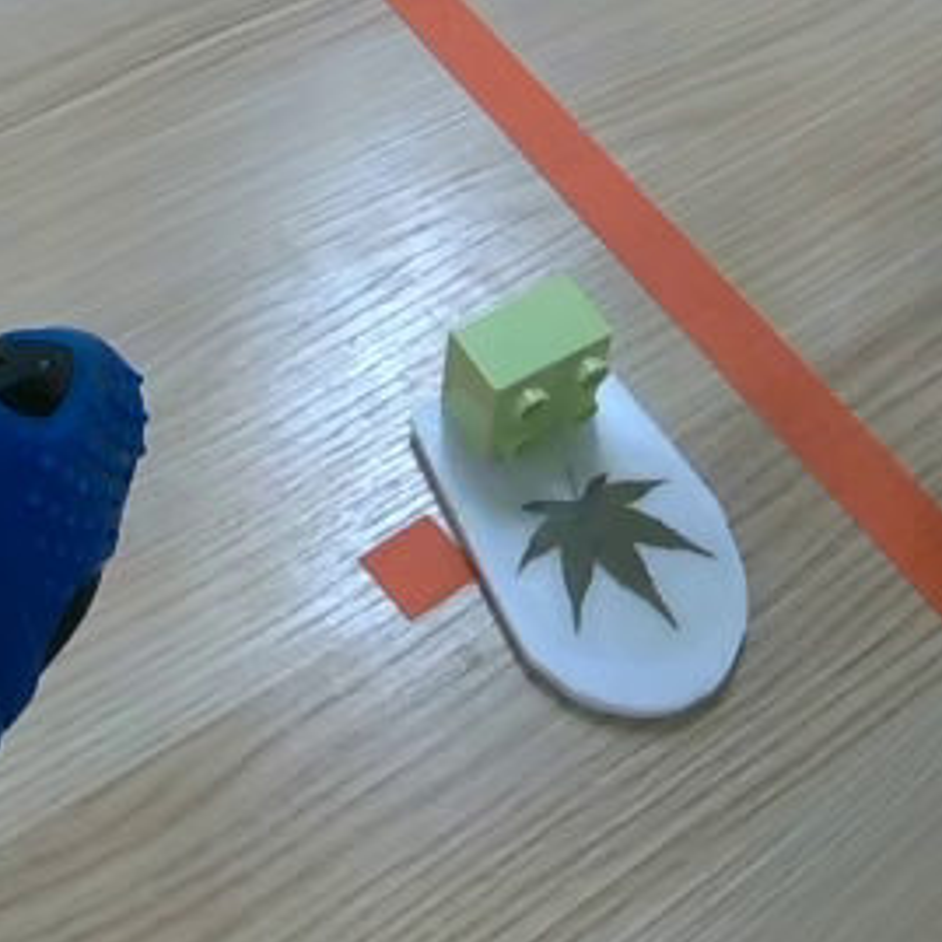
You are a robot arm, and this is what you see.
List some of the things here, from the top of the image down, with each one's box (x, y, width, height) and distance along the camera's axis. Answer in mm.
1. light green toy block: [445, 277, 168, 182], 292 mm
2. white oval coaster: [413, 378, 336, 340], 308 mm
3. orange tape strip: [361, 518, 115, 102], 307 mm

